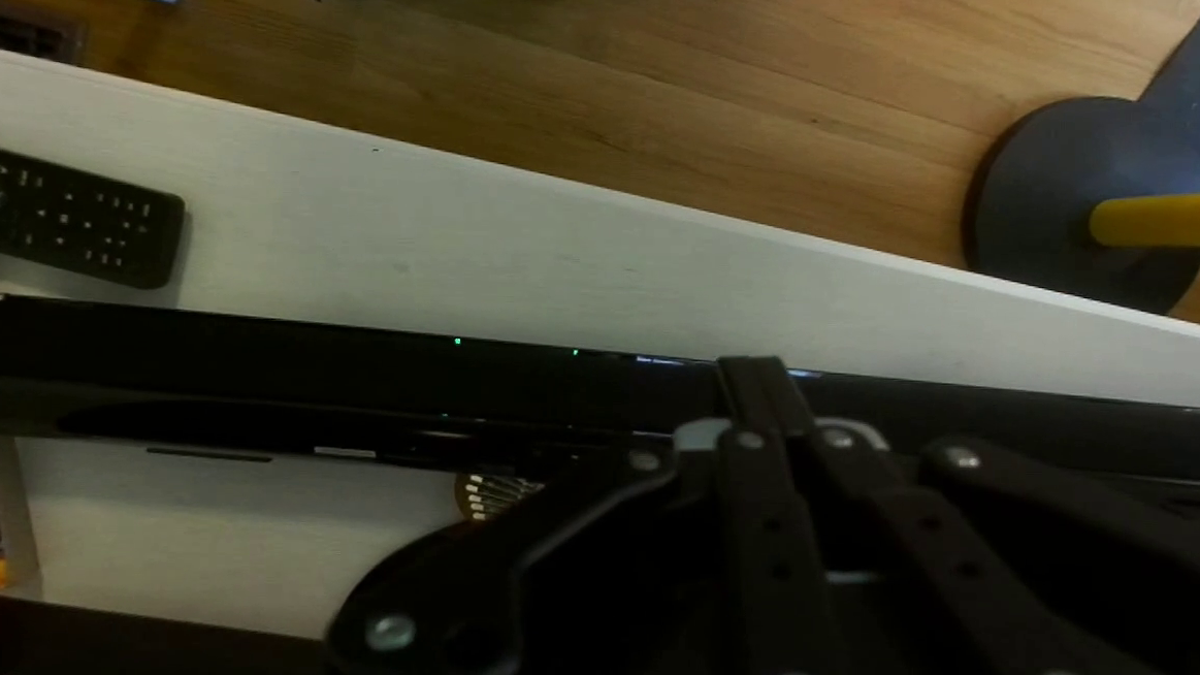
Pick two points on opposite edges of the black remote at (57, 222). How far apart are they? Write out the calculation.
Real size ~ 5.5 cm
Edge pixels: (47, 265), (72, 168)
Size in pixels = sqrt((72 - 47)**2 + (265 - 168)**2) = 100 px
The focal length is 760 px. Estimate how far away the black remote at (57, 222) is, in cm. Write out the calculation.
Distance = focal length * real size / size in pixels = 760 * 5.5 / 100 = 41.8 cm
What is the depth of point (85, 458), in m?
0.46
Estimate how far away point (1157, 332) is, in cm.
46.2
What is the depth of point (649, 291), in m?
0.45
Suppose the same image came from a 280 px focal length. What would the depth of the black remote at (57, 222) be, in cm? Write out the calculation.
Distance = focal length * real size / size in pixels = 280 * 5.5 / 100 = 15.4 cm
